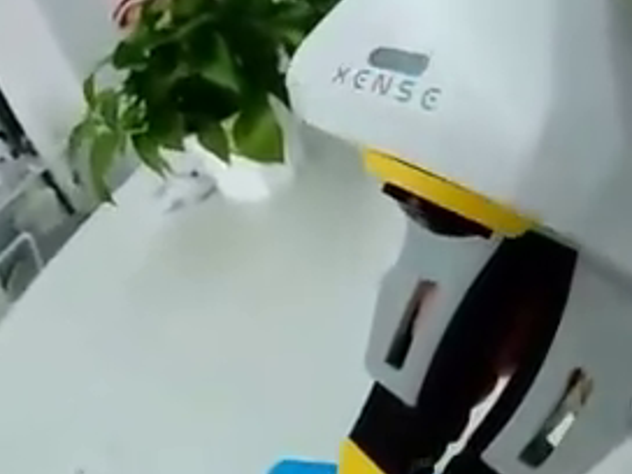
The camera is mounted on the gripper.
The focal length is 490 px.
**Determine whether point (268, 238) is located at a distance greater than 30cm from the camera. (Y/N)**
Y

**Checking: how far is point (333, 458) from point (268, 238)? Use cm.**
31.8cm

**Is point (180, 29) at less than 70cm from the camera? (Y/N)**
Y

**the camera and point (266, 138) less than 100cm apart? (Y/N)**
Y

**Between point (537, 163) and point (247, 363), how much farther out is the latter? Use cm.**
37.2cm

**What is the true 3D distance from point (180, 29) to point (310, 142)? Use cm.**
31.0cm

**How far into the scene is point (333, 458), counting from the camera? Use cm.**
30.6cm

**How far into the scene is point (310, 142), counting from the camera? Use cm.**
76.5cm

